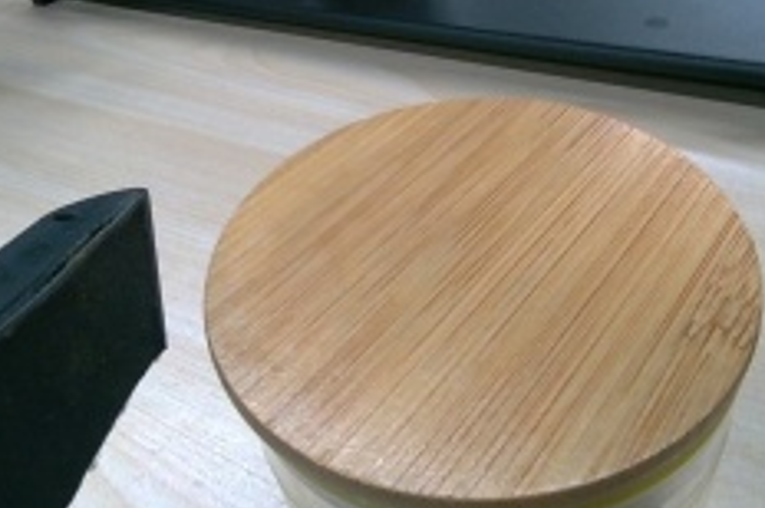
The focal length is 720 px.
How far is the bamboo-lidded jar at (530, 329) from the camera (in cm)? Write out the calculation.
Actual size ≈ 6.1 cm
Edges: (206, 329), (760, 329)
Apparent size = 760 - 206 = 554 px
Distance from the camera = focal length * actual size / apparent size = 720 * 6.1 / 554 = 7.9 cm
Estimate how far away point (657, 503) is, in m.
0.073
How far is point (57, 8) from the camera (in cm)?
39.6
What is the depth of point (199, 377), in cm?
18.4
